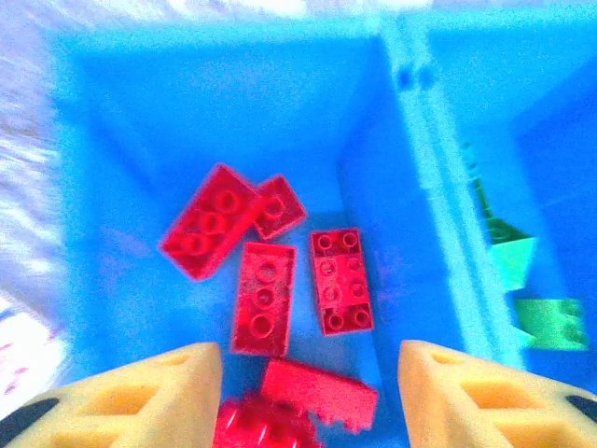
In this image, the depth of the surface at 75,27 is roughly 0.269 meters.
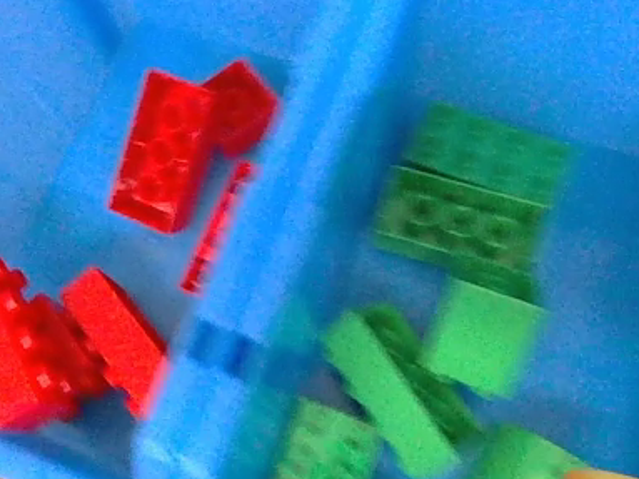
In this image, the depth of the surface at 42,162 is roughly 0.301 meters.
